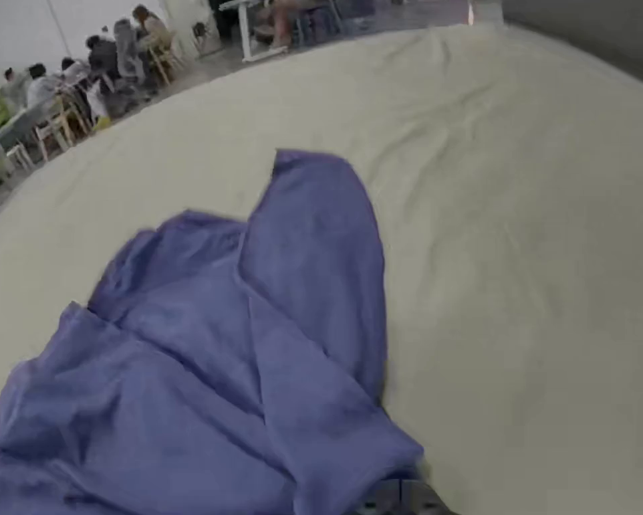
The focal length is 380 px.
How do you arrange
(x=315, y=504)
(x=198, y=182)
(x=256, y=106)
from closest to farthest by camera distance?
(x=315, y=504) < (x=198, y=182) < (x=256, y=106)

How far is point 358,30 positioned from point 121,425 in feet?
16.338

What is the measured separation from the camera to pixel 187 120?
2.838 ft

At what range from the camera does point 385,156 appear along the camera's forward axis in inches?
18.02

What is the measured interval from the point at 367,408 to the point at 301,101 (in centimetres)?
66.8

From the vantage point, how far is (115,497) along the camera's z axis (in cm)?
21.3

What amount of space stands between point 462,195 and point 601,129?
0.266m

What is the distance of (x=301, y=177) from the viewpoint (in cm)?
43.1

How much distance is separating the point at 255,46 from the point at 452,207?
15.421 feet

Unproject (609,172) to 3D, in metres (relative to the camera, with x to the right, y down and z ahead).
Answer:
(0.313, -0.110, 0.338)

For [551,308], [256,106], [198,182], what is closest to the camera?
[551,308]

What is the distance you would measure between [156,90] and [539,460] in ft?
17.794

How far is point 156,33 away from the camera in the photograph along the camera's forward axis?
4.411 meters

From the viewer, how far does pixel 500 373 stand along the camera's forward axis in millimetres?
217

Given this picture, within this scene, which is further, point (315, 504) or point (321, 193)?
point (321, 193)

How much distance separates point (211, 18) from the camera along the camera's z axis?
5640 millimetres

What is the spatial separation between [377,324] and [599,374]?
0.526 ft

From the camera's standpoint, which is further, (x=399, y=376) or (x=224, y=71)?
(x=224, y=71)

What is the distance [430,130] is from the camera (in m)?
0.486

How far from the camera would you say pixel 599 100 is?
1.557ft

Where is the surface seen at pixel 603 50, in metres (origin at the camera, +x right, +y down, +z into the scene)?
(0.578, -0.494, 0.607)

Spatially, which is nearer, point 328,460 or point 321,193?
point 328,460

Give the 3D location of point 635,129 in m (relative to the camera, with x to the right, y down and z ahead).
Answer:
(0.425, -0.205, 0.394)
